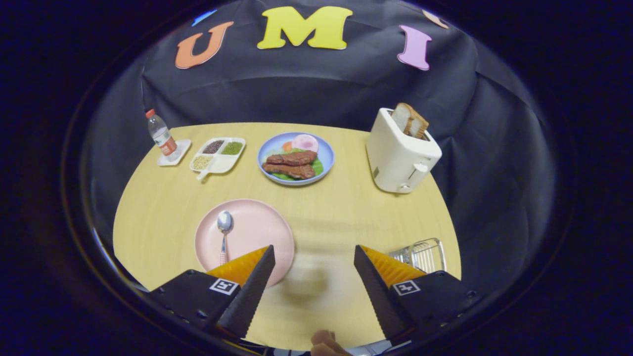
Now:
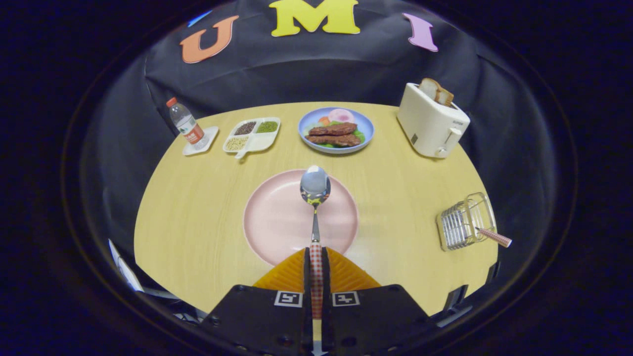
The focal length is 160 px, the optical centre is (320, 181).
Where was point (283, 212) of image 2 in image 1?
[229, 238]
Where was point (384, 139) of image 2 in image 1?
[344, 170]
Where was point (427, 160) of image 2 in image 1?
[387, 196]
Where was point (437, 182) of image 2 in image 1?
[394, 220]
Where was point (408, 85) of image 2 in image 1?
[381, 111]
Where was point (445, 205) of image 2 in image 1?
[398, 245]
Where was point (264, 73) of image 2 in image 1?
[243, 88]
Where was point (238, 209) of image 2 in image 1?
[194, 229]
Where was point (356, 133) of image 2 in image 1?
[314, 164]
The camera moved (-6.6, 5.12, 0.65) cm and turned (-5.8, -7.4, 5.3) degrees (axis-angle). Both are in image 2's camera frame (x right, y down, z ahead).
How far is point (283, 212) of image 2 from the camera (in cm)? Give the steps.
In image 1: (229, 238)
Lens distortion: too large to triangulate
Depth by eye ~ 28.8 cm
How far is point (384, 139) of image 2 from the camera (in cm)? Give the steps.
In image 1: (344, 170)
Lens distortion: too large to triangulate
Depth by eye ~ 42.3 cm
